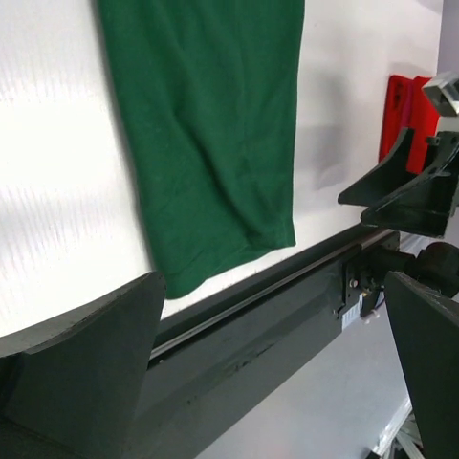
With respect to the gripper tips, the lateral displacement of the green cloth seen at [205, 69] is 5.5 cm left.
The remaining forward travel before the fingers are even with the green cloth is 20.2 cm.
